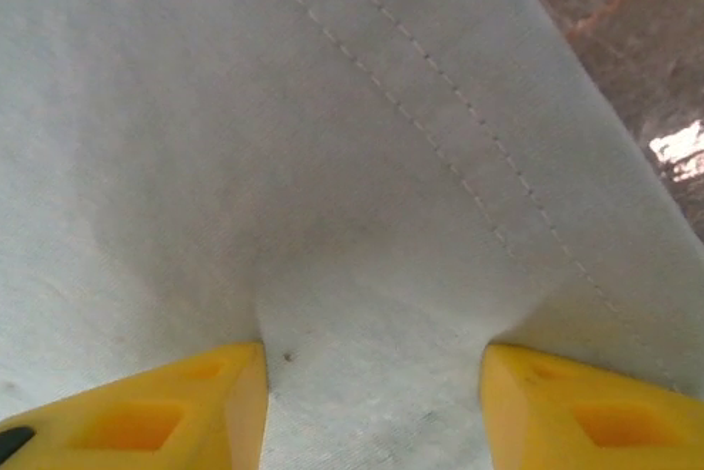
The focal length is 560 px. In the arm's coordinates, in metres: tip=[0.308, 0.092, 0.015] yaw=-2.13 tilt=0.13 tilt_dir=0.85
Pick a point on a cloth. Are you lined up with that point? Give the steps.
Cloth: pixel (243, 91)
Going straight down, the gripper lands at: (376, 367)
Gap right in the picture: about -0.017 m
Gap up in the picture: about 0.048 m
Picture right, in the arm's axes = (cos(yaw), sin(yaw)) = (cos(-2.13), sin(-2.13)) = (-0.531, -0.848)
Picture up, in the arm's axes = (-sin(yaw), cos(yaw)) = (0.848, -0.531)
Move = gap right * picture right + gap up * picture up = -0.017 * (-0.531, -0.848) + 0.048 * (0.848, -0.531) = (0.050, -0.011) m
New position = tip + move = (0.308, 0.092) + (0.050, -0.011) = (0.358, 0.081) m
Length of the move = sqrt(0.050^2 + (-0.011)^2) = 0.051 m
Lined up (within 0.02 m)? 0.051 >= 0.02, so no
